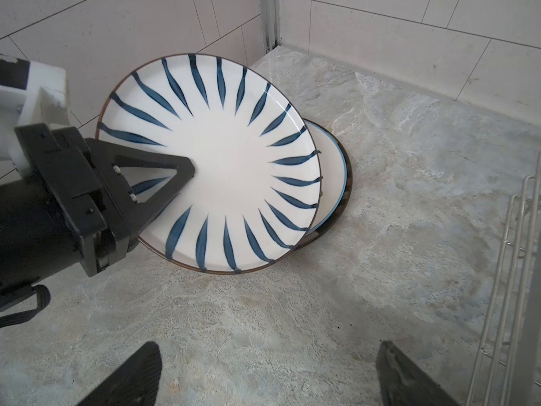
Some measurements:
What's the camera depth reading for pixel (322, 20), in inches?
19.9 in.
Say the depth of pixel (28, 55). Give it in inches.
12.4 in.
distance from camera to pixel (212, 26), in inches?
19.2 in.
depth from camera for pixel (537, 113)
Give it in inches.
14.9 in.
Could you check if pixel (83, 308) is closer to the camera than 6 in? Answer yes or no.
No.
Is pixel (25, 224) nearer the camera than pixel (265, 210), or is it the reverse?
Pixel (25, 224).
